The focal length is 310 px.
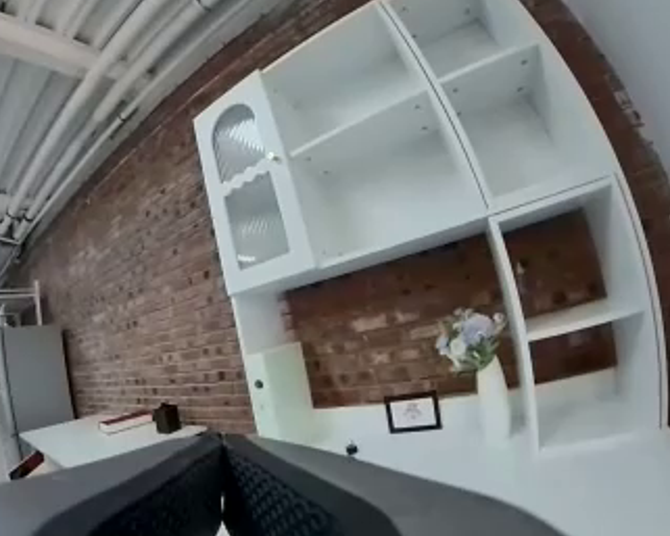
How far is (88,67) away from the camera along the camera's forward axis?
126.4 cm

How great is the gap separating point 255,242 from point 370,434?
2.294ft

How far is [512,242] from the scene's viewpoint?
951 millimetres

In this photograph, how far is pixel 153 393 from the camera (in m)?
1.485

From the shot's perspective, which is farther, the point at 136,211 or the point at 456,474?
the point at 136,211

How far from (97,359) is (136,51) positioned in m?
2.080

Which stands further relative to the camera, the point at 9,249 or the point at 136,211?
the point at 9,249

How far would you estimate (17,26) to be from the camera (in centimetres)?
85.8

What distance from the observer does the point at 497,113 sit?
0.898 metres

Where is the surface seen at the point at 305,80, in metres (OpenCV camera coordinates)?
(-0.065, -0.625, 0.987)

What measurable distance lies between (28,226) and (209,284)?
234.4 cm

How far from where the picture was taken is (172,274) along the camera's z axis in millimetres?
1463

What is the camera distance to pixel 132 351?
1.576m

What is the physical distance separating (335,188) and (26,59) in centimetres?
178.9

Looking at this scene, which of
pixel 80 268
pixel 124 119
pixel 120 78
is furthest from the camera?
pixel 80 268

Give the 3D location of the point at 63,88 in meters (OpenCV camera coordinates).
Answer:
(-1.689, -1.275, 1.419)

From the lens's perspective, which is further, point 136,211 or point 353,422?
point 136,211

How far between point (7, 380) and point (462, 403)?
8.948 ft

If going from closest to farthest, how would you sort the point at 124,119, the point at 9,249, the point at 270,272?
the point at 270,272
the point at 124,119
the point at 9,249

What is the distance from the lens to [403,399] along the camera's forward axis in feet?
3.091

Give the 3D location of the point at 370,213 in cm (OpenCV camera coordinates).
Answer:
(11.6, -17.3, 104.7)

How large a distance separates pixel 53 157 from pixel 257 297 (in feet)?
7.110

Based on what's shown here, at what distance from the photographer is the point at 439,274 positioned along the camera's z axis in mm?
1025
